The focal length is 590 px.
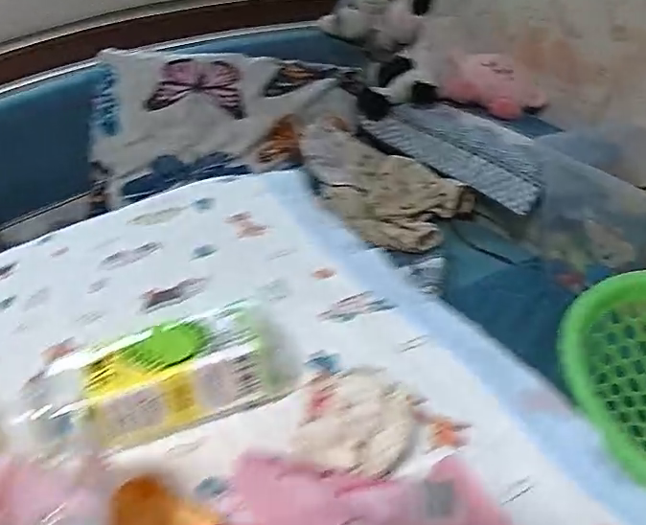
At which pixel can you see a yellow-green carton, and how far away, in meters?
(177, 376), 0.297 meters

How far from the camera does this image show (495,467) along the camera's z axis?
0.919 ft

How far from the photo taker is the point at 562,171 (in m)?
0.88

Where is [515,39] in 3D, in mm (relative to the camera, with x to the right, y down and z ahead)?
(415, -530, 1243)

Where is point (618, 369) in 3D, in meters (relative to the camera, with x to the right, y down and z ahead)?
(0.247, 0.083, 0.445)

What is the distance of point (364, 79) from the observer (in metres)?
1.40

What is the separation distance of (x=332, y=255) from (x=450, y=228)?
2.401ft

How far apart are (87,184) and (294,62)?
524 mm

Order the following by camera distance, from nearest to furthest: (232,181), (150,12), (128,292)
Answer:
(128,292)
(232,181)
(150,12)

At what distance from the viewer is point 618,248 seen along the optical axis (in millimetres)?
818

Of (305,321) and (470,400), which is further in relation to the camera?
(305,321)

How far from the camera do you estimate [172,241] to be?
519 mm

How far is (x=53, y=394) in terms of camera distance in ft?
0.95

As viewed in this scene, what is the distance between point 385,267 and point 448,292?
530mm

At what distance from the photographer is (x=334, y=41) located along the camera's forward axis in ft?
4.66

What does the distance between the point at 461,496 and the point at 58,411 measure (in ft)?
0.69

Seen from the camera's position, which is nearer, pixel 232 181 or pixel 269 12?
pixel 232 181

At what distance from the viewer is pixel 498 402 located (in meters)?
0.32
